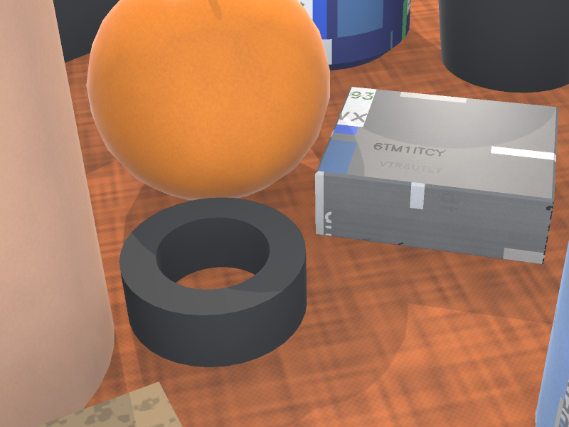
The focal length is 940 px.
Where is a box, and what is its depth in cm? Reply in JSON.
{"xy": [440, 174], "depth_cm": 28.2}
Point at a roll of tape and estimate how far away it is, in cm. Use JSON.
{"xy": [220, 313], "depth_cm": 24.3}
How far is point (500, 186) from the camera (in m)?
0.276
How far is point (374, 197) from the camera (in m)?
0.285
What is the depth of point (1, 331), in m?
0.210
